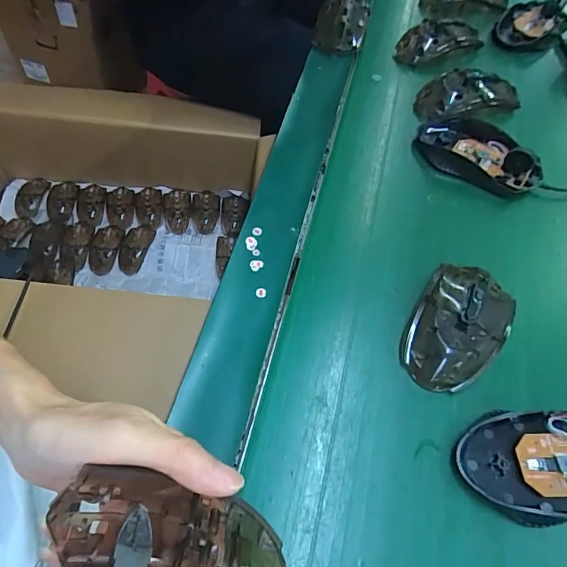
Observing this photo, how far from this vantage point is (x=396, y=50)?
0.511 metres

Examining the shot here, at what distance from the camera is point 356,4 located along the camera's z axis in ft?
1.650

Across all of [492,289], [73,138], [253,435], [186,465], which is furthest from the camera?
[73,138]

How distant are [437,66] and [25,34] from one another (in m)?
1.469

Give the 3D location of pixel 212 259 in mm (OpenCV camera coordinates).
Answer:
(-149, -48, 826)

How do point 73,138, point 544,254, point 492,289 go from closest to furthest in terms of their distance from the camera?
point 492,289 → point 544,254 → point 73,138

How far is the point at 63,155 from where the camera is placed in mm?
925

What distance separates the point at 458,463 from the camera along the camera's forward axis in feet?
0.890

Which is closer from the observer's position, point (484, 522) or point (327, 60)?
point (484, 522)

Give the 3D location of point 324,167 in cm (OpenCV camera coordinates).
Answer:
(3.7, -11.3, 41.2)

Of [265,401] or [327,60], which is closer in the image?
[265,401]

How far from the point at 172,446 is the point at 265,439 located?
0.309ft

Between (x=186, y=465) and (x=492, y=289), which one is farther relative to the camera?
(x=492, y=289)

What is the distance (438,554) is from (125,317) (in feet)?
1.616

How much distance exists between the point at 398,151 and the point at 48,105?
711 mm

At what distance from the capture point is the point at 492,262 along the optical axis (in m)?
0.359

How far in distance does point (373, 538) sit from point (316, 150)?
328 millimetres

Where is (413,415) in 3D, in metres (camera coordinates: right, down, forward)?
(0.085, 0.089, 0.287)

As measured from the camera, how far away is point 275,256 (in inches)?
13.57

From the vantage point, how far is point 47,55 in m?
1.342

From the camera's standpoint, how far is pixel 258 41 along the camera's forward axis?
91.8cm

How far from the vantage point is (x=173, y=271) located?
0.807m

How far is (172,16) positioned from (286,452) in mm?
1073
